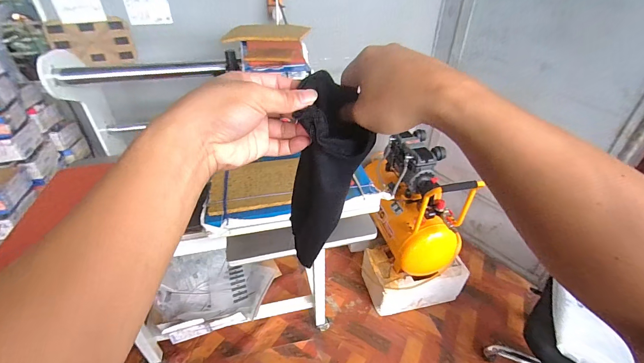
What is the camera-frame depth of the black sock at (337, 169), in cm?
36.8
